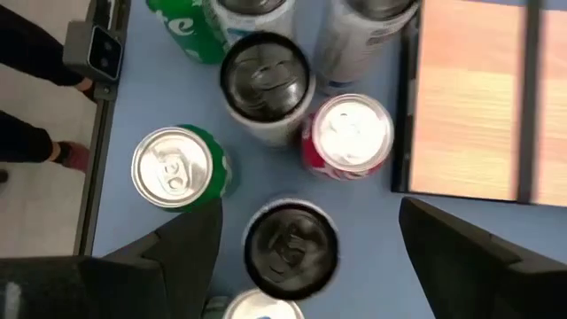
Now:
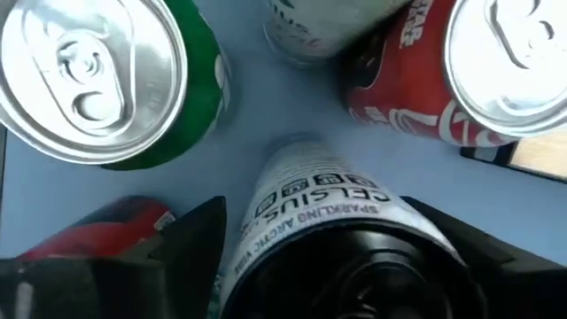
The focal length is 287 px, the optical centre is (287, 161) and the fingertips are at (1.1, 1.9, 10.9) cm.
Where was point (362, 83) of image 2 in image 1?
[303, 156]
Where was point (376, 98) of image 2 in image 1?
[307, 163]
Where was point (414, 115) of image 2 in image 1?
[318, 169]
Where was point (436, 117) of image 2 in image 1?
[324, 168]
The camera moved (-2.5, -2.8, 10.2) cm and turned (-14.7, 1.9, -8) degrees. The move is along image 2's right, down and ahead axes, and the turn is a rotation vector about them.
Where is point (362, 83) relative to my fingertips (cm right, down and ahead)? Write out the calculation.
Match in image 1: (303, 156)
Lens distortion: small
With the camera's turn undone = (303, 156) rotated by (14.7, -1.9, 8) degrees = (300, 82)
Disparity in x = 300 - 362 = -62 px
Pixels from centre = 300 - 287 = 13 px
Depth = (focal length × move right - pixels from centre × move ahead) / disparity = (287 × (-2.5) - 13 × 10.2) / (-62) = (-717.5 - 132.6) / (-62) = -850.1 / (-62) = 13.7 cm
Right of the camera = (x - centre x) × depth / focal length = (362 - 287) × 13.7 / 287 = 3.6 cm
Down from the camera = (y - centre y) × depth / focal length = (83 - 161) × 13.7 / 287 = -3.7 cm
Offset = (right, down, depth) - fingertips = (3.6, -3.7, 13.7) - (1.1, 1.9, 10.9) = (2.5, -5.6, 2.8) cm
If I closed now, would that point be between the fingertips? no
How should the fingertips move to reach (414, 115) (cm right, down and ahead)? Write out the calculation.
Match in image 1: (318, 169)
Lens distortion: small
With the camera's turn undone = (318, 169) rotated by (14.7, -1.9, 8) degrees = (313, 98)
Disparity in x = 313 - 414 = -101 px
Pixels from centre = 313 - 287 = 26 px
Depth = (focal length × move right - pixels from centre × move ahead) / disparity = (287 × (-2.5) - 26 × 10.2) / (-101) = (-717.5 - 265.2) / (-101) = -982.7 / (-101) = 9.7 cm
Right of the camera = (x - centre x) × depth / focal length = (414 - 287) × 9.7 / 287 = 4.3 cm
Down from the camera = (y - centre y) × depth / focal length = (115 - 161) × 9.7 / 287 = -1.6 cm
Offset = (right, down, depth) - fingertips = (4.3, -1.6, 9.7) - (1.1, 1.9, 10.9) = (3.2, -3.5, -1.2) cm
If I closed now, would that point be between the fingertips? no
